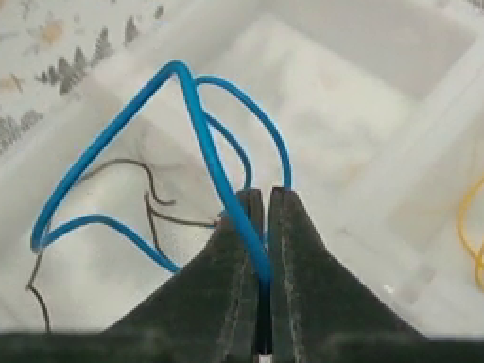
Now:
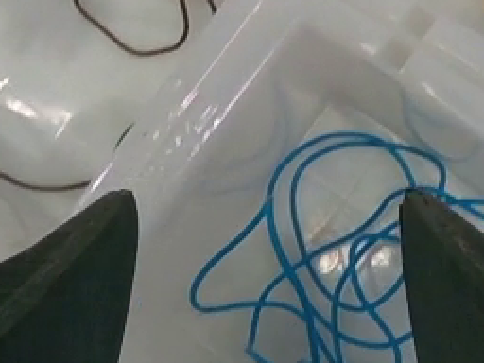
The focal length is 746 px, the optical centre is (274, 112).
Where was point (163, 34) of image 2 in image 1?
hidden
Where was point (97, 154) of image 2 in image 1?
out of view
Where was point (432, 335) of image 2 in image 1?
on the gripper
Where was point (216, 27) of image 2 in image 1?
hidden
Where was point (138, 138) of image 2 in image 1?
hidden
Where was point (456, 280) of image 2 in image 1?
on the gripper
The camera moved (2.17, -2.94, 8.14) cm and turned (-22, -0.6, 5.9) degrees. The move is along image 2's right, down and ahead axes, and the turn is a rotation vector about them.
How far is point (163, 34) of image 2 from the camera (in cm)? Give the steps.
In image 1: hidden, so can't triangulate
Estimated depth ≈ 28.0 cm
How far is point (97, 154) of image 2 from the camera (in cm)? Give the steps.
In image 1: out of view, so can't triangulate
Estimated depth ≈ 27.7 cm
